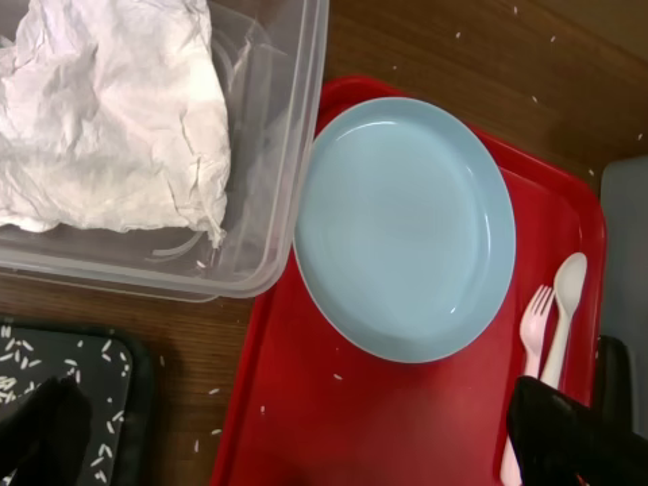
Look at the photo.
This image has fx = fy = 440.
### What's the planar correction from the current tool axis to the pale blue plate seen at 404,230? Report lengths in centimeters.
right: 7.7 / down: 6.0

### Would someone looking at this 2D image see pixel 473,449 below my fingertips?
yes

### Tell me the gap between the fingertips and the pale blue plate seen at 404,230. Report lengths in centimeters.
24.3

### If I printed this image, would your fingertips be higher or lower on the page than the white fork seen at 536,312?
lower

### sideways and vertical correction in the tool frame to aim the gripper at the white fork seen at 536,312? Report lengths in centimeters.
right: 19.4 / down: 13.4

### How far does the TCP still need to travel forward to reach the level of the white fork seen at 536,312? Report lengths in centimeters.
22.5

